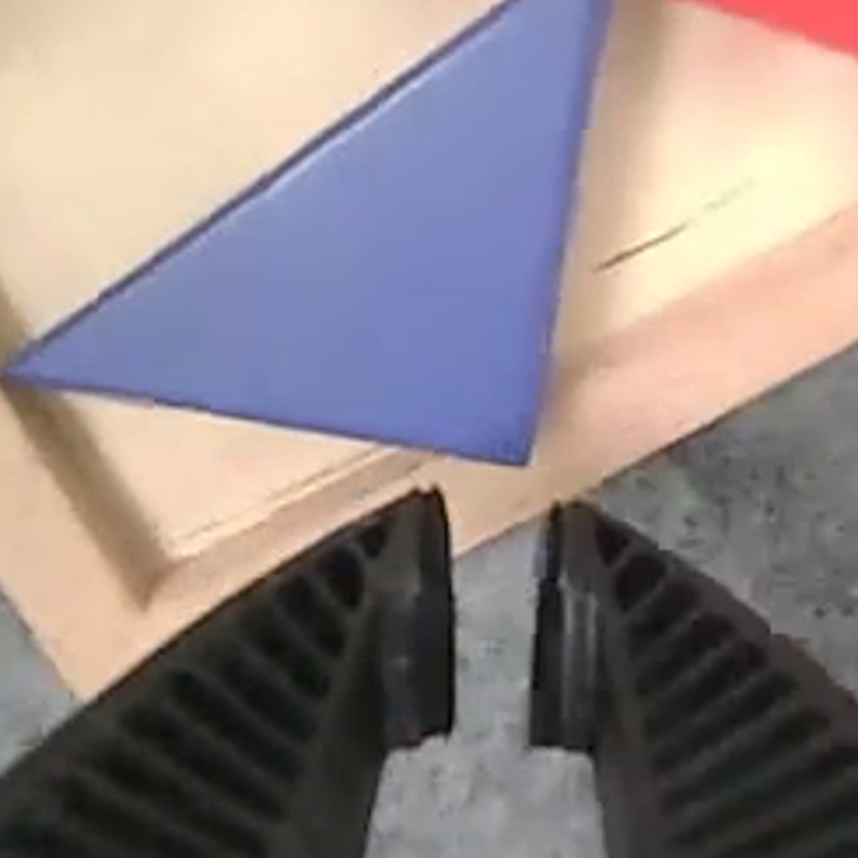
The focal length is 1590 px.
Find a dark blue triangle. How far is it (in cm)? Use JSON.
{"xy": [376, 264], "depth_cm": 15.0}
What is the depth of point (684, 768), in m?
0.099
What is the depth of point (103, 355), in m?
0.148
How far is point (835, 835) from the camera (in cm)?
9.3
